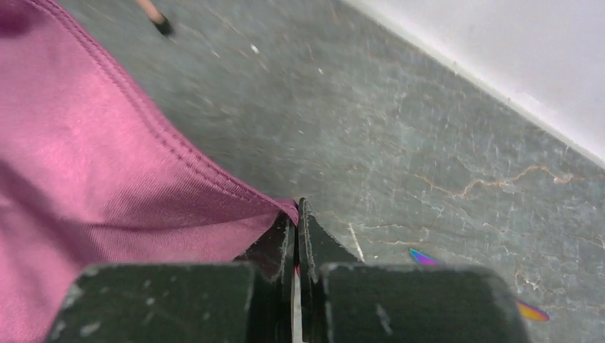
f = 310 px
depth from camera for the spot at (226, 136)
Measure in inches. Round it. 16 inches
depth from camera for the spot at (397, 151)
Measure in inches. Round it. 17 inches
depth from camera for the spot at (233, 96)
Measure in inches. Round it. 16 inches
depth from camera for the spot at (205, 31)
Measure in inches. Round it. 17 inches
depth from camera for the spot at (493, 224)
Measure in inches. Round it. 17 inches
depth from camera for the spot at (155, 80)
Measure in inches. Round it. 16 inches
